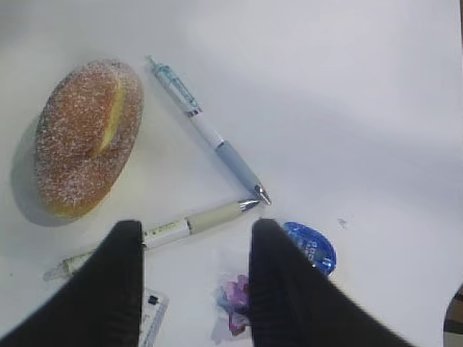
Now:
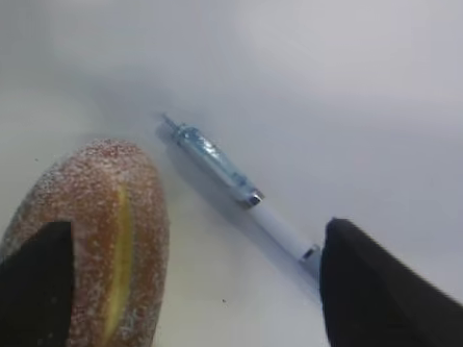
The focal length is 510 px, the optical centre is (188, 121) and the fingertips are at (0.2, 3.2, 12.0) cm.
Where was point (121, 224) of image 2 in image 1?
[117, 95]
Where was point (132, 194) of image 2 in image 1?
[126, 83]
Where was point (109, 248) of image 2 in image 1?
[109, 105]
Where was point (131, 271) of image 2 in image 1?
[120, 117]
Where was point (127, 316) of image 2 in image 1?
[114, 138]
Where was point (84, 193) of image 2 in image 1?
[100, 76]
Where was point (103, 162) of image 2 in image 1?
[111, 66]
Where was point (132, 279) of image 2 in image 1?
[120, 121]
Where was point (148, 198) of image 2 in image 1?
[134, 87]
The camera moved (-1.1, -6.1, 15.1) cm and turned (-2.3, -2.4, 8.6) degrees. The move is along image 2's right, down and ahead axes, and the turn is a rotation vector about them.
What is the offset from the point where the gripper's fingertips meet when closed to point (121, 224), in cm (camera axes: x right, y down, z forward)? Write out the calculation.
Same point in image 1: (117, 95)
Lens distortion: small
Corrected for the turn = (117, 95) rotated by (2.3, 2.4, -8.6) degrees = (134, 84)
Disparity in y = 84 - 224 = -140 px
Pixels from centre = 84 - 121 = -37 px
Depth = (focal length · move down - pixels from centre · move ahead) / disparity = (510 · (-6.1) - (-37) · 15.1) / (-140) = (-3111 - (-558.7)) / (-140) = -2552.3 / (-140) = 18.2 cm
Right of the camera = (x - centre x) · depth / focal length = (121 - 188) · 18.2 / 510 = -2.4 cm
Down from the camera = (y - centre y) · depth / focal length = (224 - 121) · 18.2 / 510 = 3.7 cm
From the fingertips = (right, down, depth) - fingertips = (-2.4, 3.7, 18.2) - (0.2, 3.2, 12.0) = (-2.6, 0.5, 6.2) cm
Would the fingertips close on that exact spot? no
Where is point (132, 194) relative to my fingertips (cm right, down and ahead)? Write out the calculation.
Same point in image 1: (126, 83)
Lens distortion: small
Corrected for the turn = (126, 83) rotated by (2.3, 2.4, -8.6) degrees = (141, 71)
Disparity in y = 71 - 194 = -123 px
Pixels from centre = 71 - 121 = -50 px
Depth = (focal length · move down - pixels from centre · move ahead) / disparity = (510 · (-6.1) - (-50) · 15.1) / (-123) = (-3111 - (-755)) / (-123) = -2356 / (-123) = 19.2 cm
Right of the camera = (x - centre x) · depth / focal length = (132 - 188) · 19.2 / 510 = -2.1 cm
Down from the camera = (y - centre y) · depth / focal length = (194 - 121) · 19.2 / 510 = 2.7 cm
From the fingertips = (right, down, depth) - fingertips = (-2.1, 2.7, 19.2) - (0.2, 3.2, 12.0) = (-2.3, -0.5, 7.2) cm
Would the fingertips close on that exact spot? no
